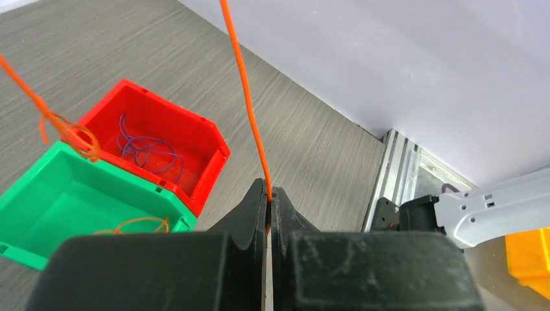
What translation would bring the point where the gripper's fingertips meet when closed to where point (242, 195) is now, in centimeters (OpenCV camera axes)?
(-4.9, 4.5, 30.3)

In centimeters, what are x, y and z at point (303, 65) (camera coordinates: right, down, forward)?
(6.8, -21.2, 65.5)

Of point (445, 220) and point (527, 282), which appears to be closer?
point (445, 220)

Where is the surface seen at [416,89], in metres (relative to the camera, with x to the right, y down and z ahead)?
(0.298, -0.142, 0.588)

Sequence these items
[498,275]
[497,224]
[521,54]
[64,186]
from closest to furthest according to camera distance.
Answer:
[497,224] → [64,186] → [521,54] → [498,275]

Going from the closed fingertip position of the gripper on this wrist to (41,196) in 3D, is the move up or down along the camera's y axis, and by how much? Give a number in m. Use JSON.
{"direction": "down", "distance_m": 0.027}

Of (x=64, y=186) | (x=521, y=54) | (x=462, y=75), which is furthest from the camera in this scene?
(x=462, y=75)

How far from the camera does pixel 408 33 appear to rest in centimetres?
52.1

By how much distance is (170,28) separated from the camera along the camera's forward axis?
57.5 cm

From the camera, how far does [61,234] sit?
0.334 m

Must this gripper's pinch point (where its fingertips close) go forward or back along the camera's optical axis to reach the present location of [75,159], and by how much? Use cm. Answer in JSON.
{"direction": "forward", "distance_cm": 16.5}

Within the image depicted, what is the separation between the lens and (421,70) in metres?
0.557

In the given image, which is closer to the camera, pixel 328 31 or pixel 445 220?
pixel 445 220

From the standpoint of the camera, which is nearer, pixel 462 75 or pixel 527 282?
pixel 462 75

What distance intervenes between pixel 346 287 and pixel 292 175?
1.568 feet

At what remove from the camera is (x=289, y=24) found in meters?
0.605

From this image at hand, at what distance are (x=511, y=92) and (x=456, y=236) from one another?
34.8cm

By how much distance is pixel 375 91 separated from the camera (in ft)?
2.069

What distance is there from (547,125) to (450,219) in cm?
36.5

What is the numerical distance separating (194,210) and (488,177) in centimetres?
68.3

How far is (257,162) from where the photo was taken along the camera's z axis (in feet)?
1.619

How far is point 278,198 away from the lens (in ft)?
0.375

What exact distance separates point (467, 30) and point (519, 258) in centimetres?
48.1

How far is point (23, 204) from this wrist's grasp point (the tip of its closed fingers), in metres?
0.297

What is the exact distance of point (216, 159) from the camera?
415mm

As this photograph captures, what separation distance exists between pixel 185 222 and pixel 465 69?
55.9 cm

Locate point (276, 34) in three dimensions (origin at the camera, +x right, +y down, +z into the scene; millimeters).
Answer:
(4, -277, 633)
